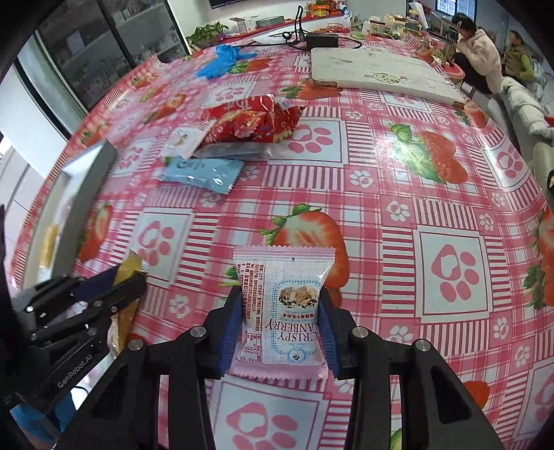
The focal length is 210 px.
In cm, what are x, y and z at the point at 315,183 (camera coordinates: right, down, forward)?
(2.9, -4.4, 16.8)

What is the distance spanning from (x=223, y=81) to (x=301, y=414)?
0.440m

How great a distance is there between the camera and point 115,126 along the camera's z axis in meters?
0.329

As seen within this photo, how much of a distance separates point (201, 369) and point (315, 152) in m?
0.182

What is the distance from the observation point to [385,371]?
5.4 cm

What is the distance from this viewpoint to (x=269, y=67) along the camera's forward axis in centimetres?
28.9

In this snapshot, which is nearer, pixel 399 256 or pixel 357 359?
pixel 357 359

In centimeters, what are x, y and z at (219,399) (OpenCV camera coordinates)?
(-4.1, 11.0, 11.2)

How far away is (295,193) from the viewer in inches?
6.60

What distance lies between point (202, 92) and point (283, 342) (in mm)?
374

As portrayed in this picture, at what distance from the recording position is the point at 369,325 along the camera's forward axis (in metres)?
0.119

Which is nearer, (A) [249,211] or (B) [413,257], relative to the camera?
(B) [413,257]

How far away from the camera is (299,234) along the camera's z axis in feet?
0.501

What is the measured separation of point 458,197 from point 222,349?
210 mm

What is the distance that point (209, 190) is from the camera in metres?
0.184

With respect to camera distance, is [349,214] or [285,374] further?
[349,214]

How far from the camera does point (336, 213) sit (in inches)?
6.09

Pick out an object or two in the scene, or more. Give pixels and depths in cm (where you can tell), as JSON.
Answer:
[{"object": "pink-and-white cranberry crisp packet", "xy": [280, 311], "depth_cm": 10.8}, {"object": "gold bar", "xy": [133, 266]}]
